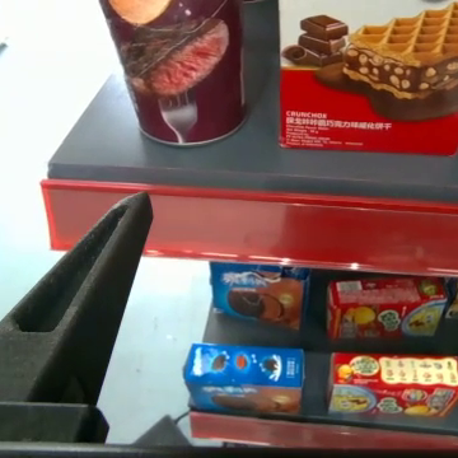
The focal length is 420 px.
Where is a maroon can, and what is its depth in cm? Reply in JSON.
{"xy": [176, 36], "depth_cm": 19.5}
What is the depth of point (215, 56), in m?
0.206
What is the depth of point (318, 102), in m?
0.210
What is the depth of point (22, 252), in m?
1.270
